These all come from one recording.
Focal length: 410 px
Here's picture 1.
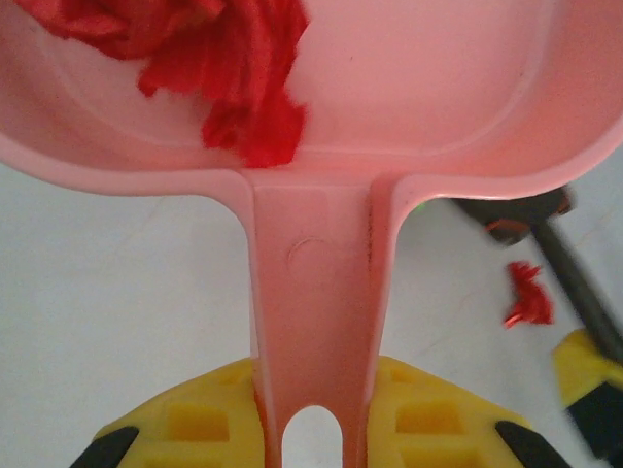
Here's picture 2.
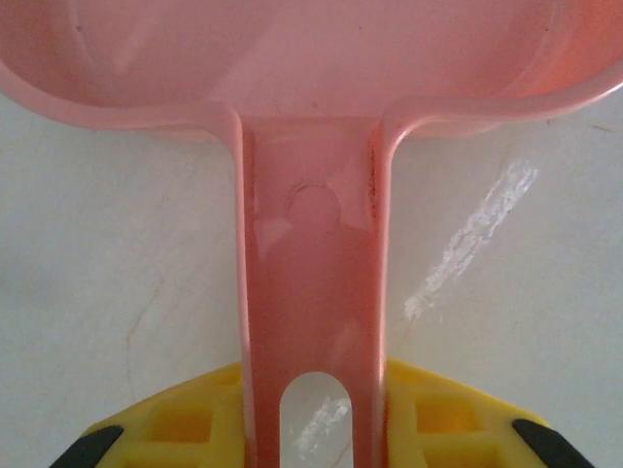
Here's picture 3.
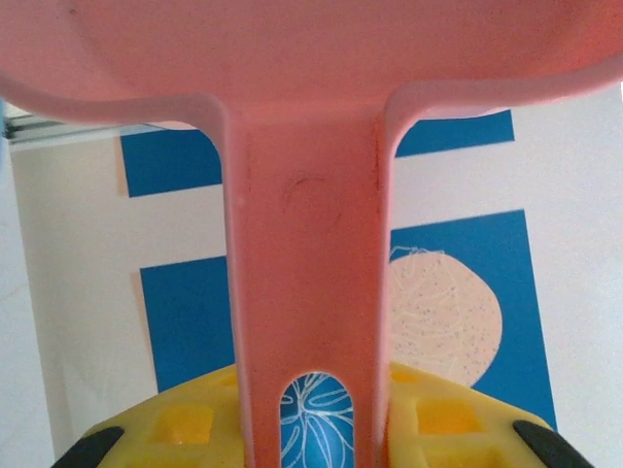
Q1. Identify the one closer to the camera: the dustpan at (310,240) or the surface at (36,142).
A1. The dustpan at (310,240), it seems.

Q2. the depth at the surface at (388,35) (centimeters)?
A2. Somewhere near 9.5 cm.

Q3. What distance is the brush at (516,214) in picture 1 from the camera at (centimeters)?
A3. 26.5 cm from the camera.

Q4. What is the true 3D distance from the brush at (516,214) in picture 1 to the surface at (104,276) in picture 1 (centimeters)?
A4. The distance is about 33.6 cm.

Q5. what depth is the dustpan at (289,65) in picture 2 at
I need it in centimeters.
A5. It's about 10.0 cm away.

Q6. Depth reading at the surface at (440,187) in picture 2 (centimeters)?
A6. About 10.6 cm from the camera.

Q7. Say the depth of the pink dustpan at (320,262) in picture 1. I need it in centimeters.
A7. 7.3 cm.

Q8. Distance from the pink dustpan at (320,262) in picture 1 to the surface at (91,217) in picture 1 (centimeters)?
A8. 35.5 cm or so.

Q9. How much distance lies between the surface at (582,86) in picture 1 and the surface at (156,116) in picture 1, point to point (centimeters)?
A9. Approximately 9.7 cm.

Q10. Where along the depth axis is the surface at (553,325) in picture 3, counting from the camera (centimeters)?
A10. Somewhere near 64.7 cm.

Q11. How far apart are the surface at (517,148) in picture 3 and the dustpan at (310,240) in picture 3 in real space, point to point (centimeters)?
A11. Estimated: 67.3 cm.

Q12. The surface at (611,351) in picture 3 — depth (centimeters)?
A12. 65.1 cm or so.

